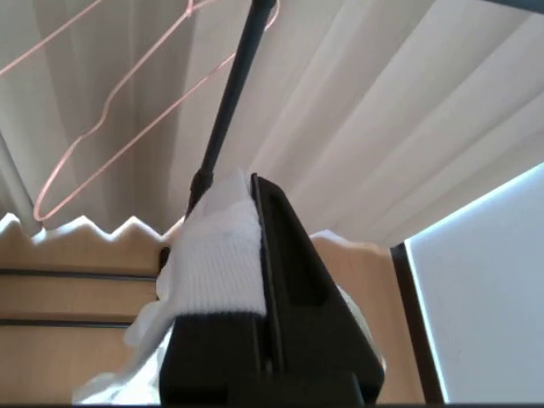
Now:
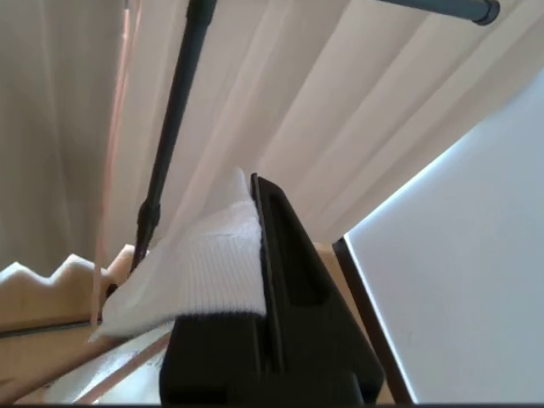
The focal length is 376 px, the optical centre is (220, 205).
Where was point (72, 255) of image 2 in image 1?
[132, 217]
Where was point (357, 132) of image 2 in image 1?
[431, 135]
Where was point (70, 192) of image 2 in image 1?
[137, 159]
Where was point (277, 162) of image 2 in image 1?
[337, 159]
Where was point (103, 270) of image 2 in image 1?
[158, 236]
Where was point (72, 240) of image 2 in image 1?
[135, 203]
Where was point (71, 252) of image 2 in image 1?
[132, 214]
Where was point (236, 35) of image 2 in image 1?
[312, 23]
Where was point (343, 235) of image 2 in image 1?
[403, 241]
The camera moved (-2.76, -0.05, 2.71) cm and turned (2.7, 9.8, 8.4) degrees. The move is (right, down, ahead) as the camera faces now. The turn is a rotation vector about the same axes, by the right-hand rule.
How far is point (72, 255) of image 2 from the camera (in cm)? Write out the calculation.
Same point in image 1: (132, 217)
Lens distortion: small
Without the rotation = (132, 217) rotated by (-2.7, -9.8, -8.4) degrees = (65, 254)
Shift in x = 65 - 72 = -7 px, too small to triangulate
Estimated depth: about 123.7 cm
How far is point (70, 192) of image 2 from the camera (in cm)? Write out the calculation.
Same point in image 1: (137, 159)
Lens distortion: small
Without the rotation = (137, 159) rotated by (-2.7, -9.8, -8.4) degrees = (62, 193)
Shift in x = 62 - 70 = -8 px, too small to triangulate
Estimated depth: about 94.2 cm
